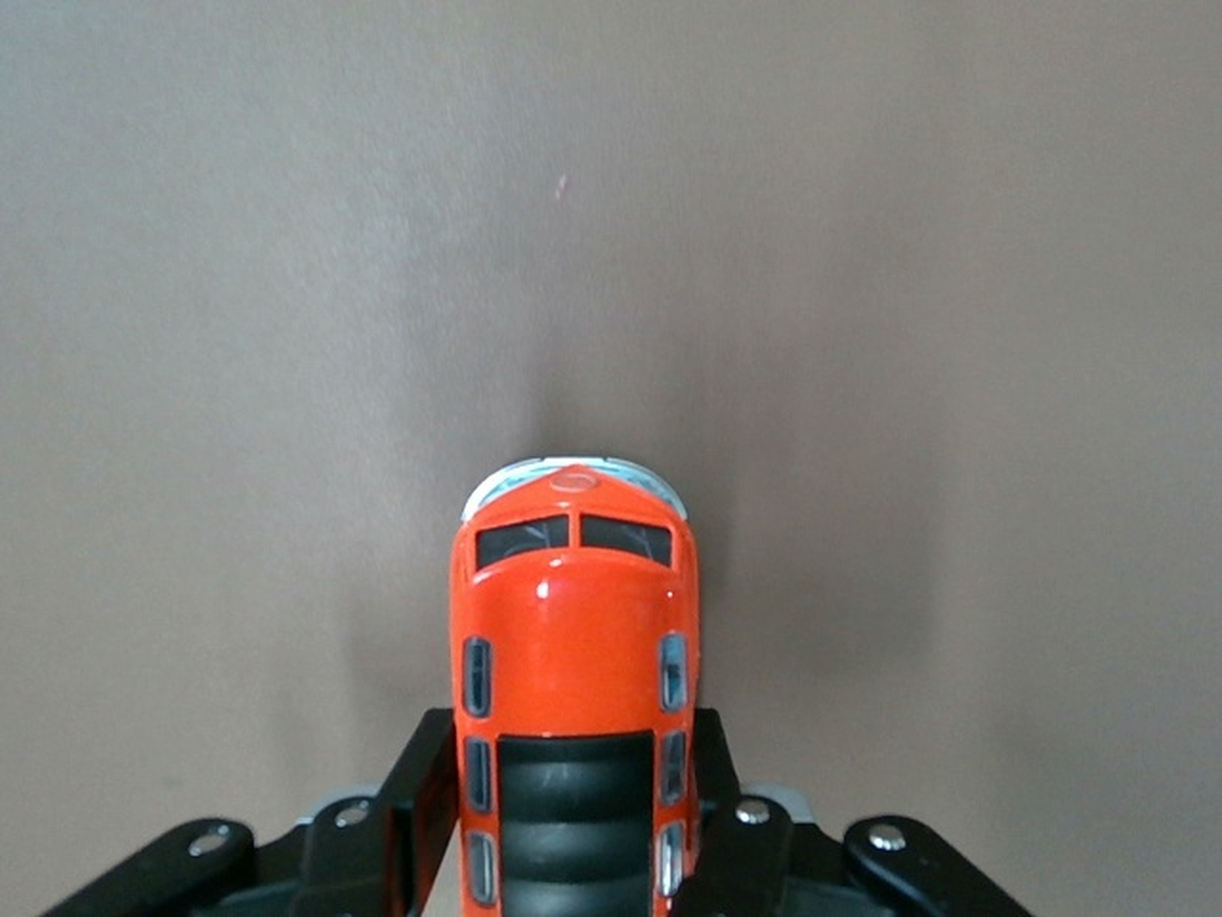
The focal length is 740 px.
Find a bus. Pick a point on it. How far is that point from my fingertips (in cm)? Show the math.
Where the fingertips would meet: at (570, 746), depth ≈ 16.4 cm
Bus: at (575, 583), depth ≈ 12.3 cm
Forward = object depth - fingertip depth = 12.3 - 16.4 = -4.1 cm
Right of the fingertips ≈ 0.3 cm
Down from the fingertips ≈ -4.3 cm
Straight-line distance = sqrt(forward^2 + right^2 + down^2) = sqrt((-4.1)^2 + 0.3^2 + (-4.3)^2) = 5.9 cm
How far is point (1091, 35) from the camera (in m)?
0.174
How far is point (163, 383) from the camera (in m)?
0.168
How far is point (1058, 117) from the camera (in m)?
0.176
